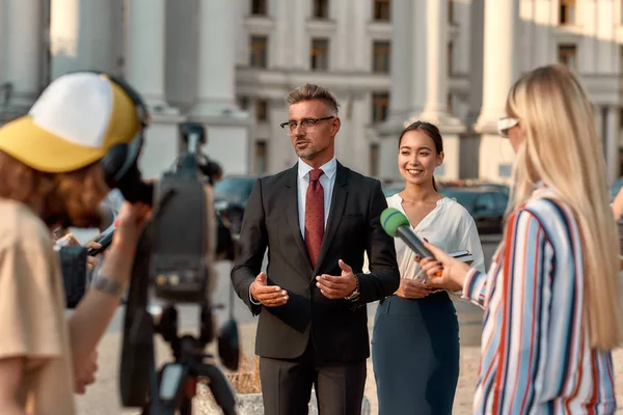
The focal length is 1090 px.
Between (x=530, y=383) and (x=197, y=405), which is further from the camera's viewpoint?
(x=197, y=405)

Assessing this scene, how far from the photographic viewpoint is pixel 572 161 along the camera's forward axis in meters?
2.94

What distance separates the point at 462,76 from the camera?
6944 centimetres

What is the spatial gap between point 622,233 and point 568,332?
17.6 metres

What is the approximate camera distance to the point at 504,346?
2926mm

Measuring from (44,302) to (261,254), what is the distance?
8.03 ft

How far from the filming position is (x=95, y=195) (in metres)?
2.44

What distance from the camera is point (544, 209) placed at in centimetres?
291

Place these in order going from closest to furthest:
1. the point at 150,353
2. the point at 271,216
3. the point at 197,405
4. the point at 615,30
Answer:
1. the point at 150,353
2. the point at 271,216
3. the point at 197,405
4. the point at 615,30

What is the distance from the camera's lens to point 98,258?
4.99m

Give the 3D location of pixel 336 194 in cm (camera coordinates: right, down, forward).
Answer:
(11, -5, 451)

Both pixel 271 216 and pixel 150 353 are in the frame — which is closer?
pixel 150 353

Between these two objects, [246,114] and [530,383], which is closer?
[530,383]

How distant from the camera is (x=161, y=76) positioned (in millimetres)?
33781

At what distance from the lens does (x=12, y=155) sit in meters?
2.40

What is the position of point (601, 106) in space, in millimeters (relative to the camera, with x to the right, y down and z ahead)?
(16916, -5901, 63250)

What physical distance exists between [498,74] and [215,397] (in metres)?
34.7

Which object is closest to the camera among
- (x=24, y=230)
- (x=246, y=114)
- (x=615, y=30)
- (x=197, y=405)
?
(x=24, y=230)

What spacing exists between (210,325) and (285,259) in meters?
1.70

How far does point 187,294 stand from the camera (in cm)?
255

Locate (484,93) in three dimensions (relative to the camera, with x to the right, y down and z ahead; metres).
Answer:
(5.94, -3.91, 37.28)

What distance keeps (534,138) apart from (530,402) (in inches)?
28.1

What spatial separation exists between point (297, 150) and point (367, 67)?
65.2 meters
